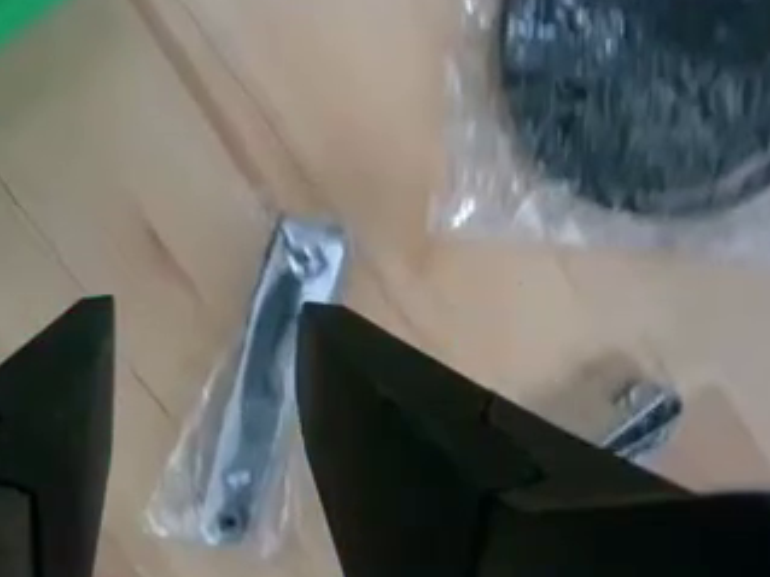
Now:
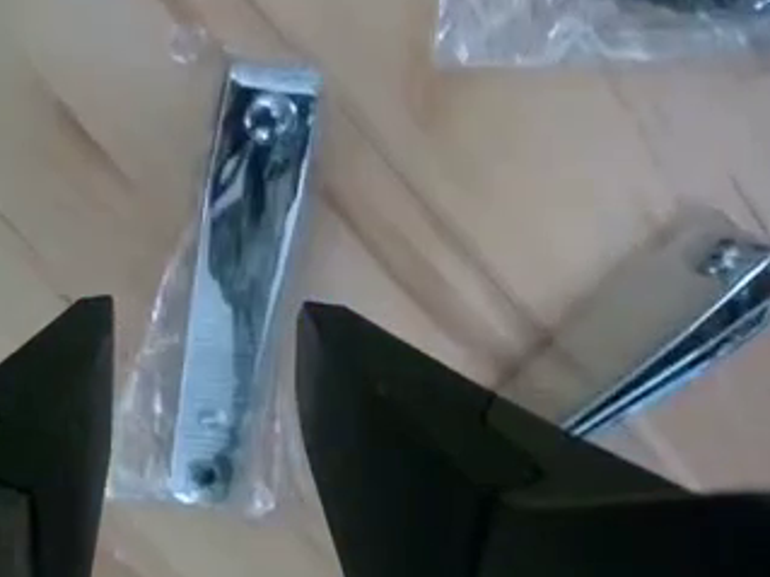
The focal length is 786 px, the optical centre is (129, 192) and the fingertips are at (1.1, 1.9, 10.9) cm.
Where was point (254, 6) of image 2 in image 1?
[302, 176]
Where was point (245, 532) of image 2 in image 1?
[255, 571]
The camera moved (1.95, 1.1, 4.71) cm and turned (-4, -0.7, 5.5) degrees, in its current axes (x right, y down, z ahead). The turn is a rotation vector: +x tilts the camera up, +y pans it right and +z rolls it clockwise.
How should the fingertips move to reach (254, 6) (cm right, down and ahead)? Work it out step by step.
Match in image 1: (302, 176)
Lens distortion: small
With the camera's turn undone = (302, 176) rotated by (4, 0.7, -5.5) degrees = (308, 104)
Shift in y = 104 - 6 = 98 px
Pixels from centre = 104 - 192 = -88 px
Depth = (focal length · move down - pixels from centre · move ahead) / shift = (786 · 1.1 - (-88) · 4.71) / 98 = (864.6 - (-414.48)) / 98 = 1279.08 / 98 = 13.1 cm
Right of the camera = (x - centre x) · depth / focal length = (254 - 129) · 13.1 / 786 = 2.1 cm
Down from the camera = (y - centre y) · depth / focal length = (6 - 192) · 13.1 / 786 = -3.1 cm
Offset = (right, down, depth) - fingertips = (2.1, -3.1, 13.1) - (1.1, 1.9, 10.9) = (1.0, -5.0, 2.2) cm
Between the fingers? no
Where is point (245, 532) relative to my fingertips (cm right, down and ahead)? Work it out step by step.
Match in image 1: (255, 571)
Lens distortion: small
With the camera's turn undone = (255, 571) rotated by (4, 0.7, -5.5) degrees = (293, 493)
Shift in x = 293 - 245 = 48 px
Pixels from centre = 293 - 129 = 164 px
Depth = (focal length · move right - pixels from centre · move ahead) / shift = (786 · 1.95 - 164 · 4.71) / 48 = (1532.7 - 772.44) / 48 = 760.26 / 48 = 15.8 cm
Right of the camera = (x - centre x) · depth / focal length = (245 - 129) · 15.8 / 786 = 2.3 cm
Down from the camera = (y - centre y) · depth / focal length = (532 - 192) · 15.8 / 786 = 6.8 cm
Offset = (right, down, depth) - fingertips = (2.3, 6.8, 15.8) - (1.1, 1.9, 10.9) = (1.2, 4.9, 4.9) cm
Between the fingers? no
